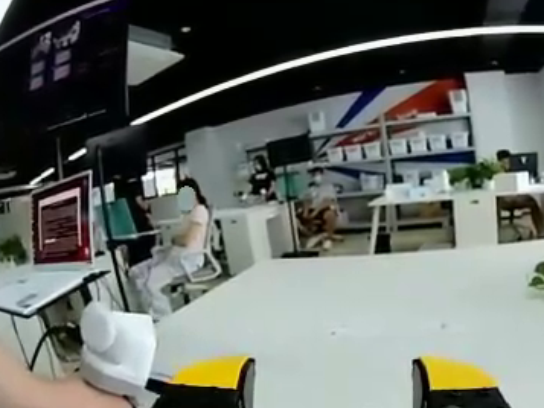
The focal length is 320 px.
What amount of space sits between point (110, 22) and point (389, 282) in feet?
3.443

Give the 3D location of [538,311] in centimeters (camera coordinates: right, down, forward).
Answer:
(51.6, 21.1, 44.7)

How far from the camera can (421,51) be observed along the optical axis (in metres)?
4.462

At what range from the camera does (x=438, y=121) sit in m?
4.788

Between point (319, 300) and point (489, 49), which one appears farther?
point (489, 49)

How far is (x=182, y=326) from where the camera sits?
0.758 meters

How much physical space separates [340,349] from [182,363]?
31.4cm

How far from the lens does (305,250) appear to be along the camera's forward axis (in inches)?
183.50

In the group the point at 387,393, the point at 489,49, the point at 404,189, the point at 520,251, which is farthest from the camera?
the point at 489,49

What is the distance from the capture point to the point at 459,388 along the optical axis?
0.225 ft

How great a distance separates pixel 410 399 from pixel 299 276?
70.5cm

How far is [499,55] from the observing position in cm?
412.6

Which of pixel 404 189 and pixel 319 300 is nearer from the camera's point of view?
pixel 319 300

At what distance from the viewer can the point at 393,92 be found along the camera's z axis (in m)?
5.056

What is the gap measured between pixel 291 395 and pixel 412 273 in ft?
1.920

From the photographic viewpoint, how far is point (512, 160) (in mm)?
3196

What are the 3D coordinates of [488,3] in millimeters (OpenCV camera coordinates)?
(2635, -2681, 2862)

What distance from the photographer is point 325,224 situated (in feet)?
16.642

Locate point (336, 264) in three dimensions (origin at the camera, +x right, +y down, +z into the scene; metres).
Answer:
(0.225, 0.213, 1.112)

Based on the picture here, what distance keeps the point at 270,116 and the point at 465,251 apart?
537.2 cm

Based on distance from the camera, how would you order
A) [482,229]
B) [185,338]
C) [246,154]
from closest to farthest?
[185,338] < [482,229] < [246,154]

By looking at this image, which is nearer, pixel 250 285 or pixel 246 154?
pixel 250 285

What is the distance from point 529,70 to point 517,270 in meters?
5.488
